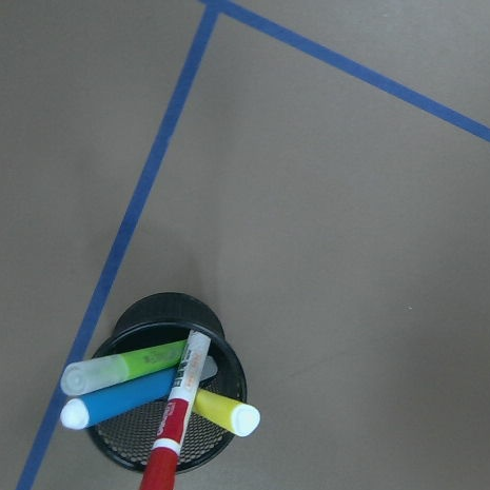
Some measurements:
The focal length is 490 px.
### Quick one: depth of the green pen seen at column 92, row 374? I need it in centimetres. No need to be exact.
24

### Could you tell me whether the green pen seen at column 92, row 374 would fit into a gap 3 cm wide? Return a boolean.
true

